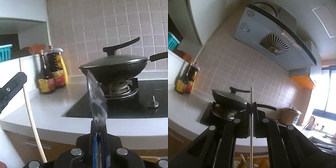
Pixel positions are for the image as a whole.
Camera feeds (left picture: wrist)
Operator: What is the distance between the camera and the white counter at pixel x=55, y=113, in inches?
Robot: 20.6
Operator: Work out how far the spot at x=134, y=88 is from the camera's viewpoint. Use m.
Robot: 0.583
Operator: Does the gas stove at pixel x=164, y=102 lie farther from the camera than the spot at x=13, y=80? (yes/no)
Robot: yes
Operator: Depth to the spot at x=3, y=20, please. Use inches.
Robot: 24.0
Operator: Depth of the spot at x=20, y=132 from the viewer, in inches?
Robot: 19.1
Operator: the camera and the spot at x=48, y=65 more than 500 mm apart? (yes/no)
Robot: yes
